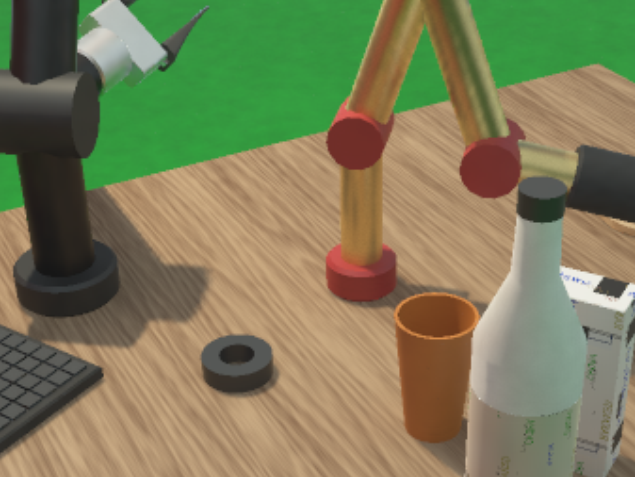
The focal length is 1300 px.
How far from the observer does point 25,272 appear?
4.114ft

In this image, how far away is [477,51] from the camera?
1.115 meters

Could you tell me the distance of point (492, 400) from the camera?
865 mm

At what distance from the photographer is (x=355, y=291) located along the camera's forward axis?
1.249m

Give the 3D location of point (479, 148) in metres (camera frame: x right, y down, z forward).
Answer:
(0.139, -0.077, 1.125)

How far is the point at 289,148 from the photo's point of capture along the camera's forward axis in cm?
155.3

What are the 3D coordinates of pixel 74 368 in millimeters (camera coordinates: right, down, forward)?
(-217, 116, 1144)

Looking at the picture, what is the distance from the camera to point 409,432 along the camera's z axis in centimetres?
107.9

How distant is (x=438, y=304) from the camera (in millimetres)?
1065

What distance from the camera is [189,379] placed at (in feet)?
3.787

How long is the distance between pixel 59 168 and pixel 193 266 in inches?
7.71

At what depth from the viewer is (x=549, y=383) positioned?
2.776ft

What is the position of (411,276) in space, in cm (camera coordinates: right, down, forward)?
(9.4, 3.8, 129.8)
